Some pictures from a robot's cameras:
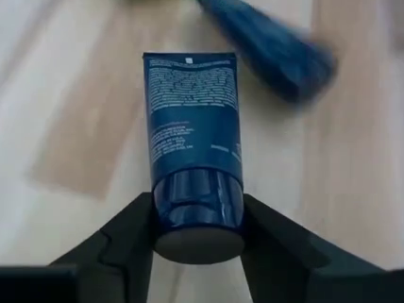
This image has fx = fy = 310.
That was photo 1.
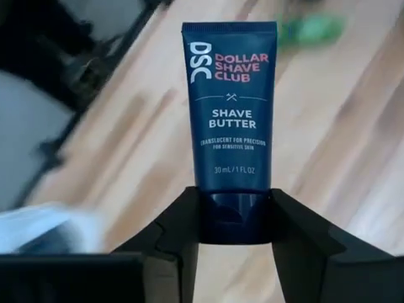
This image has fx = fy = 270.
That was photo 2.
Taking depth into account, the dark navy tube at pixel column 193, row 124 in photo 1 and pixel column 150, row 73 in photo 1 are 35 mm apart.
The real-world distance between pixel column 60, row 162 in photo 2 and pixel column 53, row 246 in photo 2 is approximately 126 mm.
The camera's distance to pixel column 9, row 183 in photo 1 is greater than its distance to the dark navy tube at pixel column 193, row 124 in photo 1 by 44 mm.
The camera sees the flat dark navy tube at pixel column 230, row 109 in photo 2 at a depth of 96 mm.
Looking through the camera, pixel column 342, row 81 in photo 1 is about 176 mm away.
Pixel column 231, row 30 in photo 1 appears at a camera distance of 160 mm.
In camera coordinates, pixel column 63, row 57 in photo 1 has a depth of 194 mm.
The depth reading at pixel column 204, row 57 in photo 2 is 97 mm.
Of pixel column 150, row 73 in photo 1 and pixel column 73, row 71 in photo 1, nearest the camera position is pixel column 150, row 73 in photo 1.
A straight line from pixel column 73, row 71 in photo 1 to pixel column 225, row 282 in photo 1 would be 152 mm long.
